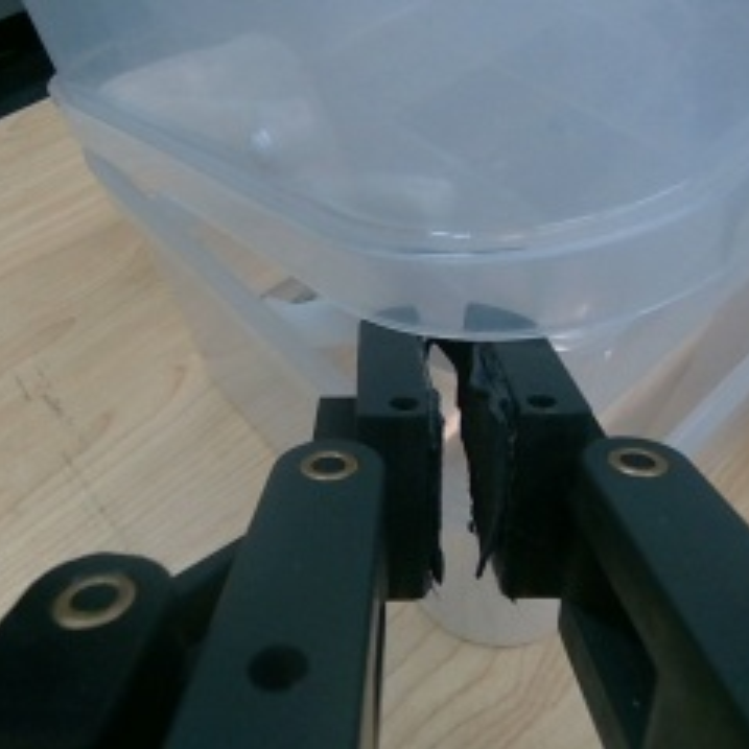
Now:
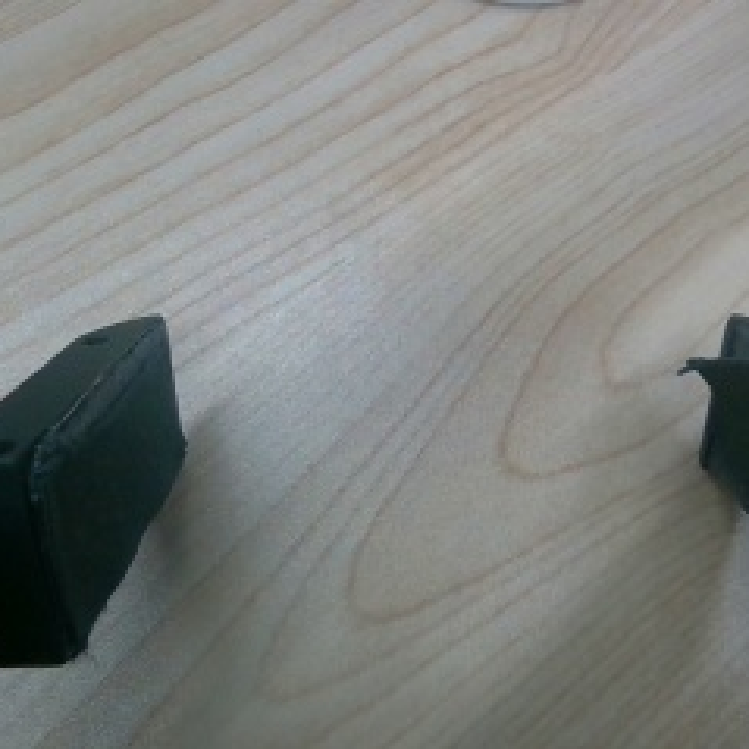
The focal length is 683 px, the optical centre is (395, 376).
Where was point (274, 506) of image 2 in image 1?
out of view
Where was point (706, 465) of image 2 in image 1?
out of view
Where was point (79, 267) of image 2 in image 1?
out of view
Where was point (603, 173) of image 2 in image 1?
out of view
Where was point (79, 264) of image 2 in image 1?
out of view
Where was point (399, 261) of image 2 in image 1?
out of view
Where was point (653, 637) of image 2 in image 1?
out of view
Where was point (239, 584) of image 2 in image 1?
out of view
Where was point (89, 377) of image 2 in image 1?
on the gripper
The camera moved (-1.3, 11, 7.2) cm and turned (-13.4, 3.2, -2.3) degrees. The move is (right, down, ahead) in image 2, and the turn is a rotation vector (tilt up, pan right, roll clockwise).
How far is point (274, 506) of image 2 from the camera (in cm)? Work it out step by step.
Same point in image 1: out of view, so can't triangulate
Estimated depth ≈ 10.2 cm
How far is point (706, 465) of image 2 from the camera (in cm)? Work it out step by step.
Same point in image 1: out of view, so can't triangulate
Estimated depth ≈ 10.4 cm
